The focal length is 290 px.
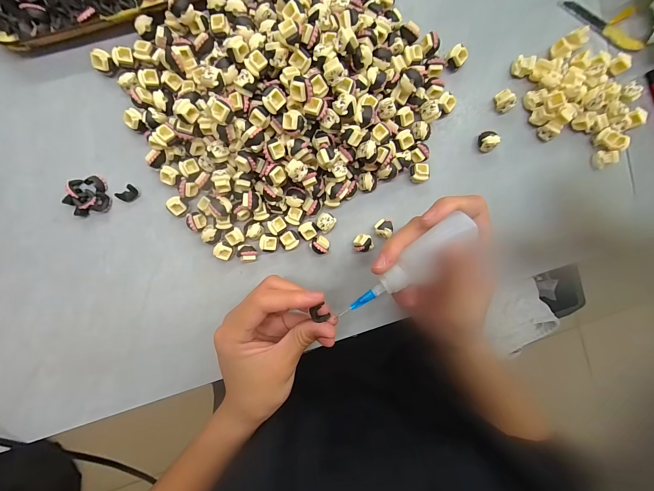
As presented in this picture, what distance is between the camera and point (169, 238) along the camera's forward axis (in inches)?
9.96

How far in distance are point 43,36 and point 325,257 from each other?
0.891 feet

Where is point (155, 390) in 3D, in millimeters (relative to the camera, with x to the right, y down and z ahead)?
(-159, 135, 270)

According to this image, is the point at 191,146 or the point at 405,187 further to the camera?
the point at 405,187

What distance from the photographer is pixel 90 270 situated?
254 millimetres

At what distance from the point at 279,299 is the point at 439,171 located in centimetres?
17.9

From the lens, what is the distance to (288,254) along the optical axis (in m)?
0.260

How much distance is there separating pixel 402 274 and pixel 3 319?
34.1cm

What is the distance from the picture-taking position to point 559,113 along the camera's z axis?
0.238 meters

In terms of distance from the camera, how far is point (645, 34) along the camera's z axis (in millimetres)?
251

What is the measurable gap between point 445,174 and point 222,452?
294mm

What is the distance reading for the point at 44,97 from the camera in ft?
0.769

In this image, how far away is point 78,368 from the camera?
26.4cm

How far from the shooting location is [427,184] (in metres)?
0.260

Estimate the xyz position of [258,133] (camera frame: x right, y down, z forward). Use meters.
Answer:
(-0.049, -0.079, 0.206)

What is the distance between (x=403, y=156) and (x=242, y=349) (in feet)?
0.638

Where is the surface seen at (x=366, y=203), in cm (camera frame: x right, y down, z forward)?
(3.5, -3.7, 25.9)

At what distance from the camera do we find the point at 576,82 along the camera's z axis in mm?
233

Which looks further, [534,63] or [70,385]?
[70,385]

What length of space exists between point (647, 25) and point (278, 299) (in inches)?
15.10

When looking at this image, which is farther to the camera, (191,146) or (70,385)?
(70,385)
